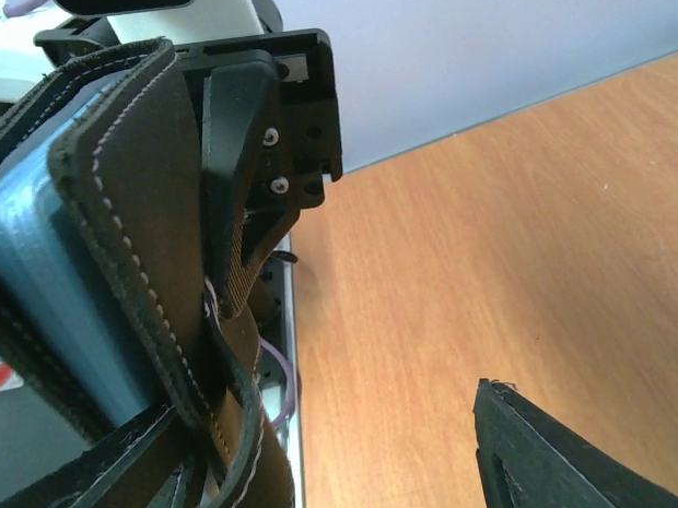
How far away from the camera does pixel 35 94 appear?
8.0 cm

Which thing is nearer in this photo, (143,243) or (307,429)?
(143,243)

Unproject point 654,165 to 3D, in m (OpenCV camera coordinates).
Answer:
(0.362, -0.102, 0.487)

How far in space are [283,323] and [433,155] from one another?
0.333 m

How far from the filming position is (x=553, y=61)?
66.8 cm

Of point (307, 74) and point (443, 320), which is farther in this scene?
point (443, 320)

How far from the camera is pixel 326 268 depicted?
1.835 feet

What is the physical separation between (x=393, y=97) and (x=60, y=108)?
0.654m

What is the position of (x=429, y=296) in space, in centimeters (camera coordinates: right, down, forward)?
(10.0, 4.7, 47.6)

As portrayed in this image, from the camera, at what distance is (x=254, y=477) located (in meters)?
0.071

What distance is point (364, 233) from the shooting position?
57.7 cm

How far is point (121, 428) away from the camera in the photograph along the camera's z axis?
7.2 cm

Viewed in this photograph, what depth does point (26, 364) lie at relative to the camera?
0.064 meters

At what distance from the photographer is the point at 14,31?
27.6cm

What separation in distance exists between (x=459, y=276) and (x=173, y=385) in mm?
437

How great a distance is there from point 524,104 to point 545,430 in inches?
29.62

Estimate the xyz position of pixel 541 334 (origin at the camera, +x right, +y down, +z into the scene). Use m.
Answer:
(0.191, 0.076, 0.403)

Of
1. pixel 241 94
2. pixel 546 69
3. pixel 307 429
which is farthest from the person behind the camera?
pixel 546 69

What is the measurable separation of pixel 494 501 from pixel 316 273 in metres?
0.477

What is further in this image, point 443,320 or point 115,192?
point 443,320

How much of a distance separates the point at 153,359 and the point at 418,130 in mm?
717

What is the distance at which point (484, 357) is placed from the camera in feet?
1.337

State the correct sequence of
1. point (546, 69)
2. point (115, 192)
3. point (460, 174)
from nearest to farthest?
point (115, 192) → point (460, 174) → point (546, 69)
